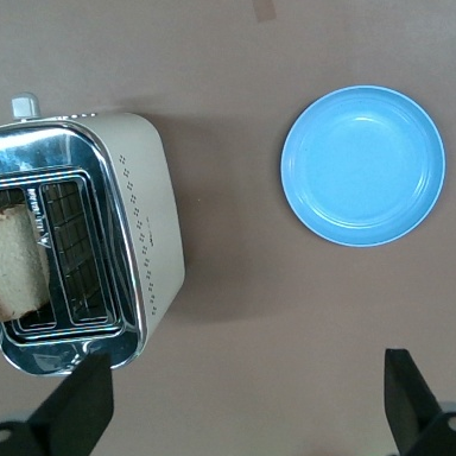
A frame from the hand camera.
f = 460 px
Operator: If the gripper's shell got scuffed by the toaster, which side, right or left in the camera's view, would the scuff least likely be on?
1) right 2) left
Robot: 1)
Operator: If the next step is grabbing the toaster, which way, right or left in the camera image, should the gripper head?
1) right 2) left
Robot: 2)
